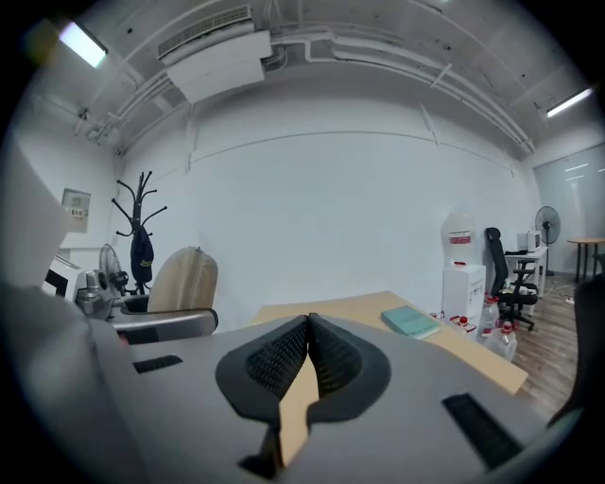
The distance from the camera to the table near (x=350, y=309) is 86.9 centimeters.
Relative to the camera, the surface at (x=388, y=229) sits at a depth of 109.0 centimeters.
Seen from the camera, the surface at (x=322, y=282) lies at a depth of 111.0 centimeters.
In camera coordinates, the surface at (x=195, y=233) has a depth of 117.2 centimeters.
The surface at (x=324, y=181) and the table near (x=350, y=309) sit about 98.1 centimeters from each other.
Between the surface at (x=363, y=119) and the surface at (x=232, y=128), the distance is 134.0 centimeters.
